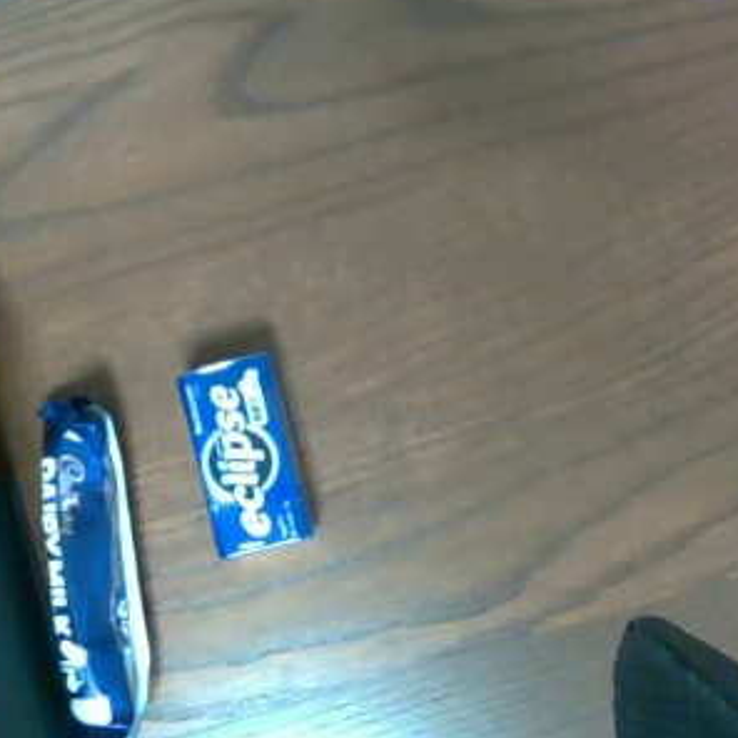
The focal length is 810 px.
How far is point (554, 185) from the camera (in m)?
0.34
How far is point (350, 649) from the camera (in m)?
0.34
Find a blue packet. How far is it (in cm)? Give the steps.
Pixel: (95, 592)
Edge pixels: (49, 583), (135, 571)
Apparent size = sqrt((135 - 49)^2 + (583 - 571)^2) = 87 px
Real size ≈ 3.6 cm
Depth = focal length * real size / apparent size = 810 * 3.6 / 87 = 33.5 cm
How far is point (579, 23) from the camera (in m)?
0.34
